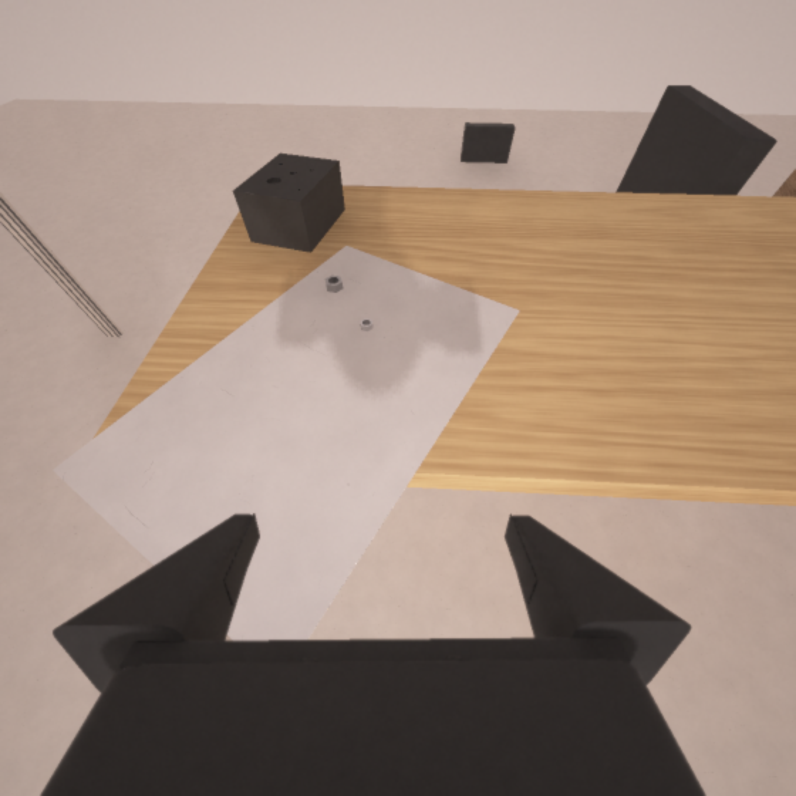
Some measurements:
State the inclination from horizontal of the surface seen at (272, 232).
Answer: 90°.
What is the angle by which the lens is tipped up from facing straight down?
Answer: 36°.
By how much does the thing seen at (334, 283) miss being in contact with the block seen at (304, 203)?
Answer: 7.6 cm.
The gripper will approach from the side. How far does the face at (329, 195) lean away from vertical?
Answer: 0°.
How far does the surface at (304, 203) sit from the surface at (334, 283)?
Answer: 11.1 cm.
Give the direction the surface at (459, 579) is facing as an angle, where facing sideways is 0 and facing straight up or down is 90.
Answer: 90°.
